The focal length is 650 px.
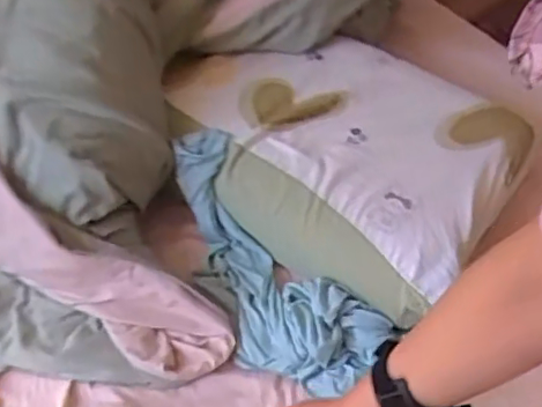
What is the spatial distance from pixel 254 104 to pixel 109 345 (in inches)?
14.63

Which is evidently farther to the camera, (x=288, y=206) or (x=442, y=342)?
(x=288, y=206)

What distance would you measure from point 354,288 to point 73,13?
1.637 feet

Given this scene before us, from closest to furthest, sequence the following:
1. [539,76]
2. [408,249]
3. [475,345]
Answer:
[539,76], [475,345], [408,249]

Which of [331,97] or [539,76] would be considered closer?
[539,76]

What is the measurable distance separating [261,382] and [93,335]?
0.20 meters

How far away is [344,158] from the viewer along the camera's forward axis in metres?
0.79

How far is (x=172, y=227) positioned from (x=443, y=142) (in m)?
0.36

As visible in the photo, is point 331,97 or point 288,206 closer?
point 288,206

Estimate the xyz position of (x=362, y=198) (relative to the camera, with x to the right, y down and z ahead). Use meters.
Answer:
(0.105, -0.006, 0.752)

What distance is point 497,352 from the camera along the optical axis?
1.397ft

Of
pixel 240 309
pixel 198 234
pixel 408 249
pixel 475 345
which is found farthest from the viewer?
pixel 198 234

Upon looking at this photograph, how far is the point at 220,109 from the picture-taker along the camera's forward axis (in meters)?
0.89

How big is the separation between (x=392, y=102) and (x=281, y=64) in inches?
6.85

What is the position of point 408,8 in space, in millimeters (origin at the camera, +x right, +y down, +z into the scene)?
(215, -305, 1028)

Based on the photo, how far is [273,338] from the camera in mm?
750

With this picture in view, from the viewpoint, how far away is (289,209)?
2.485 feet

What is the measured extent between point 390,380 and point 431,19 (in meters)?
0.73

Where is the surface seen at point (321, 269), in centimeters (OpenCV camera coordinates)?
(6.0, 7.8, 76.7)

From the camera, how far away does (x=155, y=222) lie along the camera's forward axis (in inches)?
34.03

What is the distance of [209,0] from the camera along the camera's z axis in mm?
923

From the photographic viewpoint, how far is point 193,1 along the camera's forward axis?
931 millimetres

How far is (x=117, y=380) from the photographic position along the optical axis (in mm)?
747
